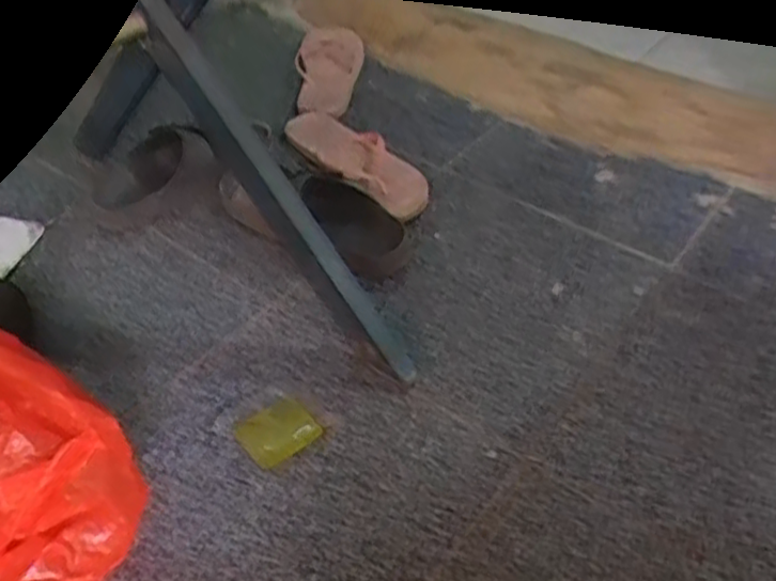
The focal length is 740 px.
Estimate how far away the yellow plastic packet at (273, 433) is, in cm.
65.3
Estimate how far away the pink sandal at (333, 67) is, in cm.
108.8
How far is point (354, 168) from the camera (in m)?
0.915
